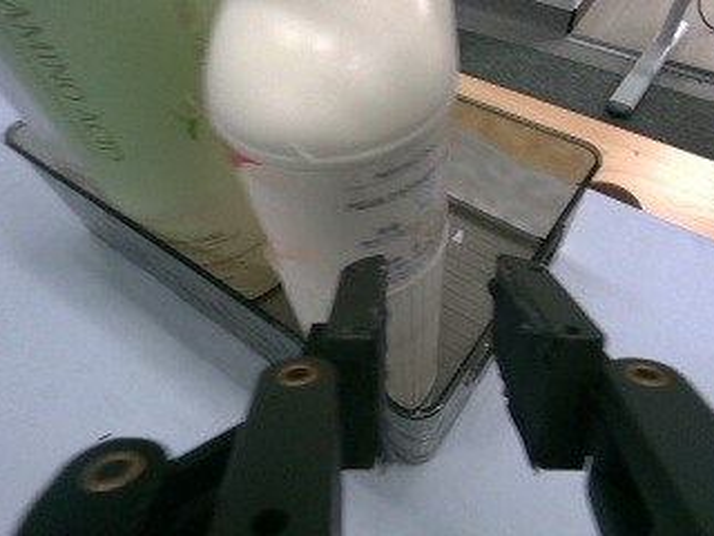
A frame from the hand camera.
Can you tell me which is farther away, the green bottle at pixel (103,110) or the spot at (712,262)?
spot at (712,262)
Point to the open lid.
Not in the image.
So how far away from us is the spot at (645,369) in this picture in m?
0.067
